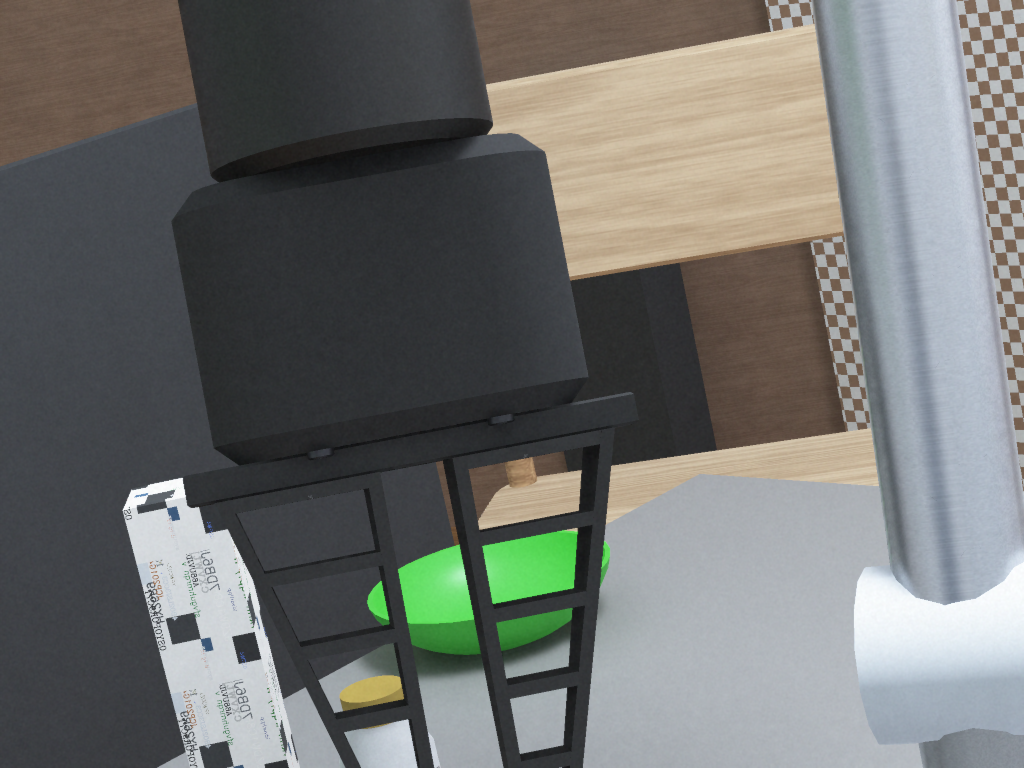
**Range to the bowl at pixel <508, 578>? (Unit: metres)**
1.56

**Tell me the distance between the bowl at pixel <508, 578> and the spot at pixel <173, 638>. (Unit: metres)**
0.37

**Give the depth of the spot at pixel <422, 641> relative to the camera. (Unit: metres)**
1.45

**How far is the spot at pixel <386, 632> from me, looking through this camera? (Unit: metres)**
0.48

